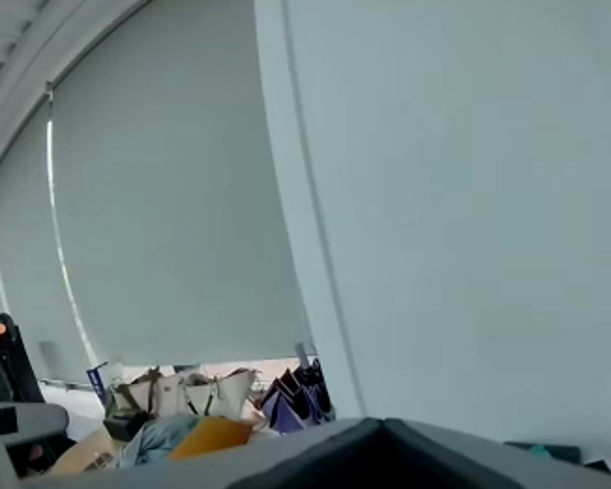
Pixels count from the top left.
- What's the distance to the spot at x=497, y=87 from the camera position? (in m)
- around 0.594 metres
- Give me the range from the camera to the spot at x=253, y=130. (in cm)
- around 102.5 centimetres
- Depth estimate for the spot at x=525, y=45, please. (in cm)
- around 54.9 centimetres
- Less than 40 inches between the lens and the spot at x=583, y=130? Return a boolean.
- true
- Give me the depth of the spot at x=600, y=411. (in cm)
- around 48.6 centimetres
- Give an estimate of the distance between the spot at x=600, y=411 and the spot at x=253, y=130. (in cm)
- around 153.2 centimetres
